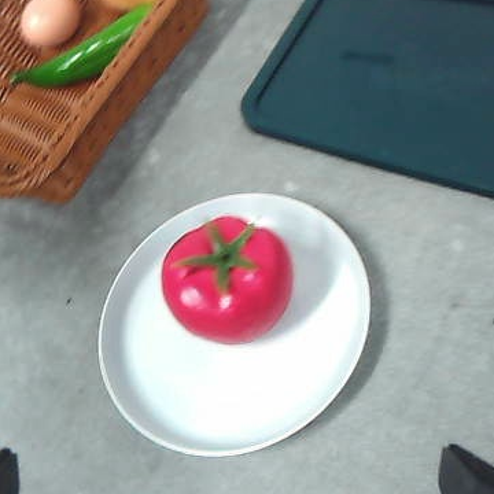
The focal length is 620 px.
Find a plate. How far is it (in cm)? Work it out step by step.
Position in the image: (205, 398)
Edge pixels: (133, 425), (335, 223)
Size in pixels = √((335 - 133)² + (425 - 223)²) = 286 px
Real size ≈ 18.6 cm
Depth = focal length × real size / size in pixels = 620 × 18.6 / 286 = 40.3 cm
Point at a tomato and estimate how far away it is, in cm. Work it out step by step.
Position in the image: (225, 275)
Edge pixels: (162, 279), (291, 279)
Size in pixels = 291 - 162 = 129 px
Real size ≈ 7.7 cm
Depth = focal length × real size / size in pixels = 620 × 7.7 / 129 = 37.0 cm
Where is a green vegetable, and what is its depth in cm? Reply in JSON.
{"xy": [85, 62], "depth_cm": 52.8}
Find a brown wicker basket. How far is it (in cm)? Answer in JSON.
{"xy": [18, 140], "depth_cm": 55.7}
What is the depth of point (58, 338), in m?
0.46
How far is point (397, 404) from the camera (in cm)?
36.2
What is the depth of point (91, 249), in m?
0.49
